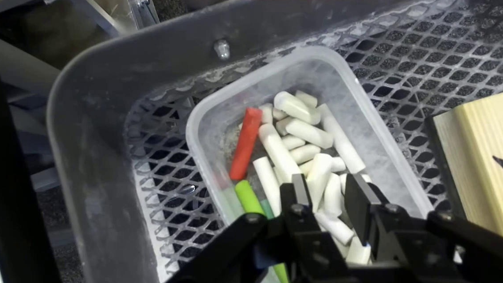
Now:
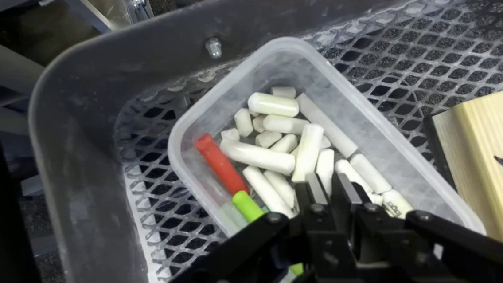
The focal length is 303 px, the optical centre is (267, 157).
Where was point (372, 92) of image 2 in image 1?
[374, 93]
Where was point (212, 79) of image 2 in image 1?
[219, 79]
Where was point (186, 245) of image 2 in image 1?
[194, 240]
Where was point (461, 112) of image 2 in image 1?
[461, 112]
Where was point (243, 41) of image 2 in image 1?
[250, 43]
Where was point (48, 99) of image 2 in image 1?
[65, 99]
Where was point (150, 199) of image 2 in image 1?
[159, 195]
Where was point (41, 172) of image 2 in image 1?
[59, 169]
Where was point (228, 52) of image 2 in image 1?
[235, 53]
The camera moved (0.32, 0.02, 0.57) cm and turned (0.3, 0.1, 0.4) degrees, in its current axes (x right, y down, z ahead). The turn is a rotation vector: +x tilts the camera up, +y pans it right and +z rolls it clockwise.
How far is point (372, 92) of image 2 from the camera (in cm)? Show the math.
In image 1: (374, 93)
Lens distortion: small
Without the rotation = (374, 93) rotated by (-0.3, -0.1, -0.4) degrees = (373, 94)
Shift in y = 94 - 92 = 2 px, too small to triangulate
Depth ≈ 19.3 cm
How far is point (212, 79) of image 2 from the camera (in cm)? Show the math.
In image 1: (219, 79)
Lens distortion: small
Without the rotation = (219, 79) rotated by (-0.3, -0.1, -0.4) degrees = (218, 81)
Shift in x = 218 - 212 = 6 px, too small to triangulate
Depth ≈ 19.3 cm
